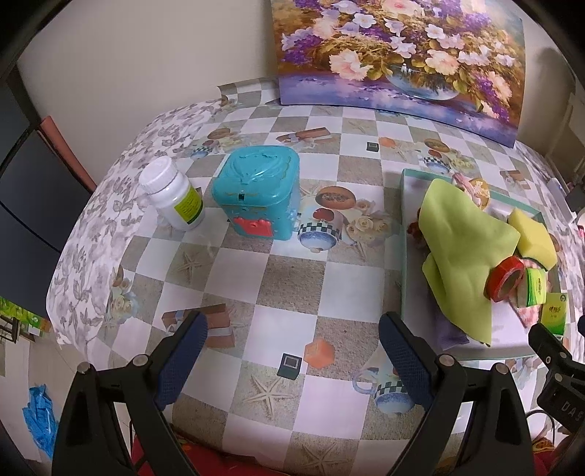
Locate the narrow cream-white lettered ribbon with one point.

not visible

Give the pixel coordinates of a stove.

not in view

